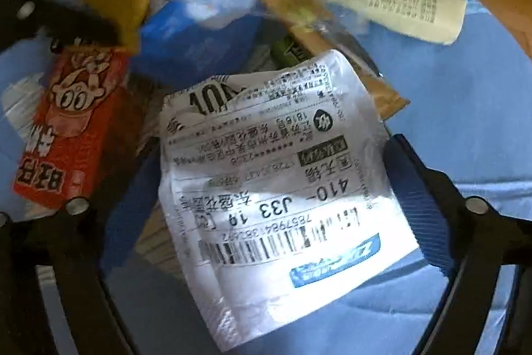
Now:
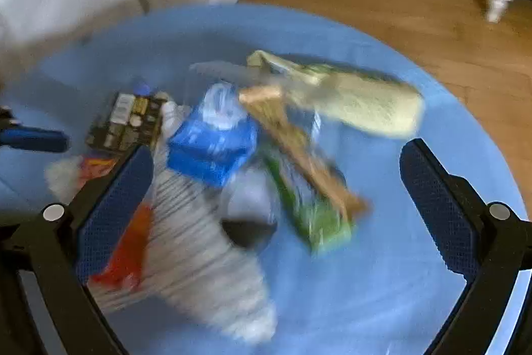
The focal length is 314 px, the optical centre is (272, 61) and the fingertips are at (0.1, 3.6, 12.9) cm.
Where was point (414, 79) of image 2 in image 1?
out of view
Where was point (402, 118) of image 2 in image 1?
[446, 18]
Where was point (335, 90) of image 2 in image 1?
out of view
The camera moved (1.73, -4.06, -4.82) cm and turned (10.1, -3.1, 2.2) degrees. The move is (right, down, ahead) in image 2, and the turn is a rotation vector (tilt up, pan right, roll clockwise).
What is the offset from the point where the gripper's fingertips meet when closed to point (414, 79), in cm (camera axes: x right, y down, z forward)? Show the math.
Match in image 1: out of view, so can't triangulate
Depth ≈ 25.2 cm
Right of the camera ≈ 12.3 cm
Down from the camera ≈ 1.5 cm
From the fingertips = (right, down, depth) − fingertips = (12.3, 1.5, 25.2) − (0.1, 3.6, 12.9) = (12.2, -2.1, 12.3) cm
Is that point where the fingertips would close? no
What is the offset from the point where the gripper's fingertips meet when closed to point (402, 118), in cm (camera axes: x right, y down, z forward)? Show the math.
Match in image 1: (446, 18)
Lens distortion: too large to triangulate
Depth ≈ 20.4 cm
Right of the camera ≈ 9.2 cm
Down from the camera ≈ 4.0 cm
From the fingertips = (right, down, depth) − fingertips = (9.2, 4.0, 20.4) − (0.1, 3.6, 12.9) = (9.1, 0.4, 7.5) cm
Is that point where the fingertips would close? no
